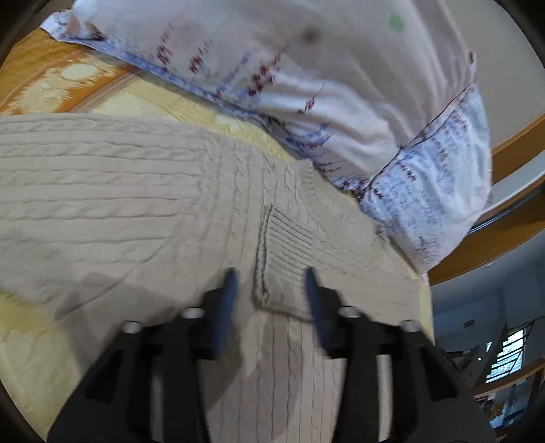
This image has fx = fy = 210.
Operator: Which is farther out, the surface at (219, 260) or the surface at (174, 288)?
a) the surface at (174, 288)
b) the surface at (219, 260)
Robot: b
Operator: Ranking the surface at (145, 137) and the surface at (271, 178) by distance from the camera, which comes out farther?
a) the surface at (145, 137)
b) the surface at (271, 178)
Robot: b
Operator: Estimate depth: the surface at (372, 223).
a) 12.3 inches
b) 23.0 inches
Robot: a
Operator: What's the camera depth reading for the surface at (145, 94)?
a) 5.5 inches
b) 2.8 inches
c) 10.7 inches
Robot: a
